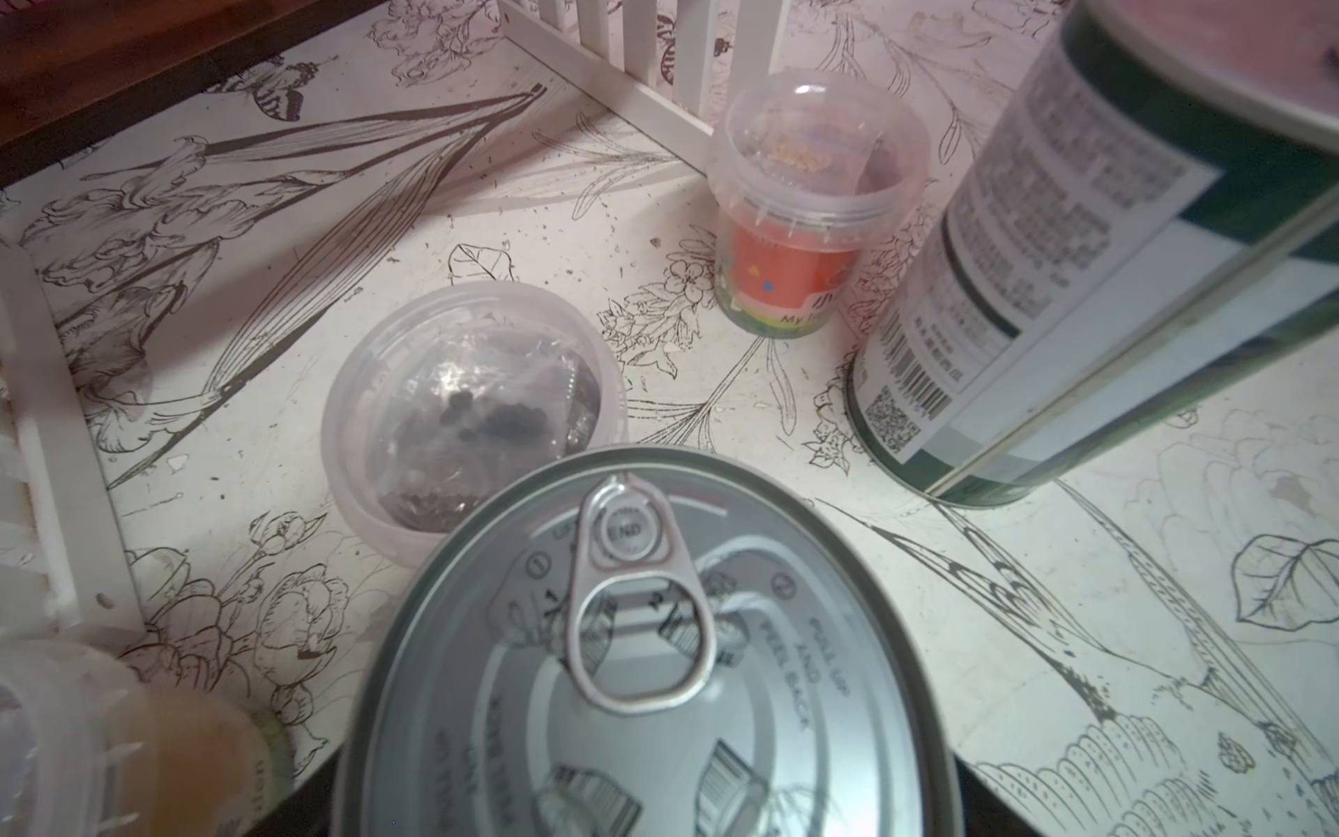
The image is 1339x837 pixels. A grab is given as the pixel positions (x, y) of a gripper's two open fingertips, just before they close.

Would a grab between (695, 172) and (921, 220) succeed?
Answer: Yes

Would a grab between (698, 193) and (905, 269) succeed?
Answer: No

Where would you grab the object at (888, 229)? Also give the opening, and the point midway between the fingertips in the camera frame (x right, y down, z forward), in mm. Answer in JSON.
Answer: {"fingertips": [[695, 169], [925, 236]], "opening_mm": 88, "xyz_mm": [59, -74, 177]}

